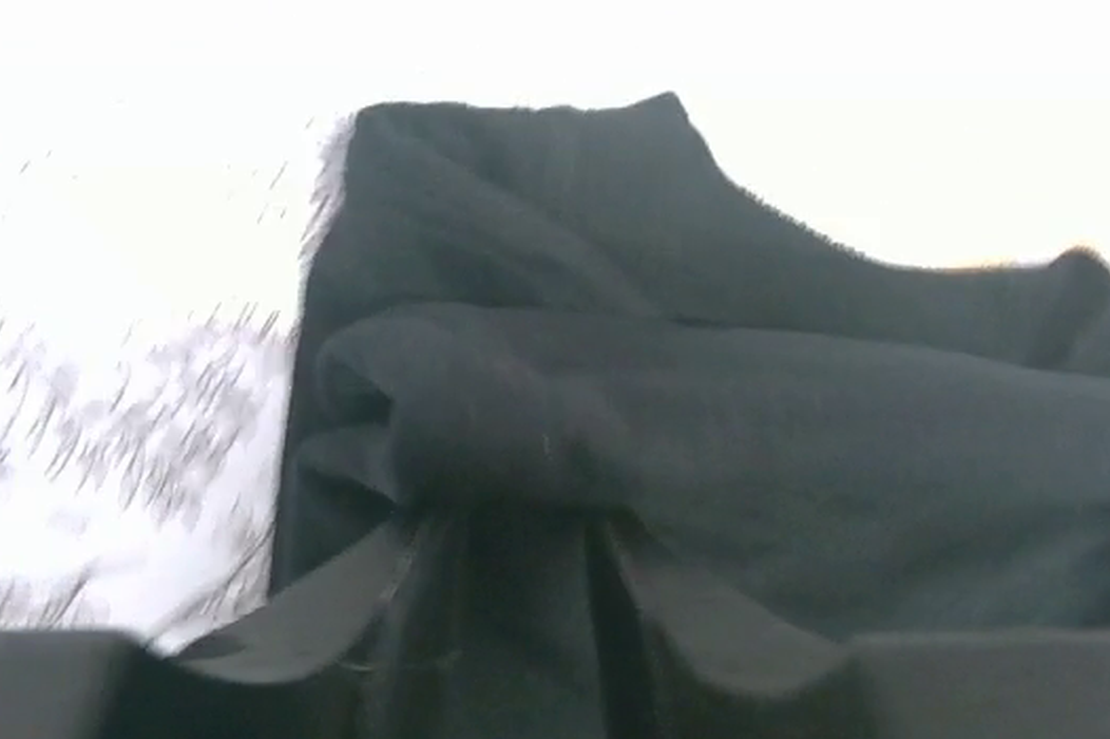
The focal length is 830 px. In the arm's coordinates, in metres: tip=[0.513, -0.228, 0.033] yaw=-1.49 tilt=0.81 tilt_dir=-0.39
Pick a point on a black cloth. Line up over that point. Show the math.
Black cloth: at (558, 317)
Spot straight below the gripper: (518, 494)
Gap right in the picture: about 0.010 m
Gap up in the picture: about 0.031 m
Picture right, in the arm's axes = (cos(yaw), sin(yaw)) = (cos(-1.49), sin(-1.49)) = (0.081, -0.997)
Picture up, in the arm's axes = (-sin(yaw), cos(yaw)) = (0.997, 0.081)
Move = gap right * picture right + gap up * picture up = 0.010 * (0.081, -0.997) + 0.031 * (0.997, 0.081) = (0.032, -0.007) m
New position = tip + move = (0.513, -0.228) + (0.032, -0.007) = (0.545, -0.235) m
Distance to move = sqrt(0.032^2 + (-0.007)^2) = 0.033 m
Lined up to begin with (within 0.02 m)? 0.033 >= 0.02, so no
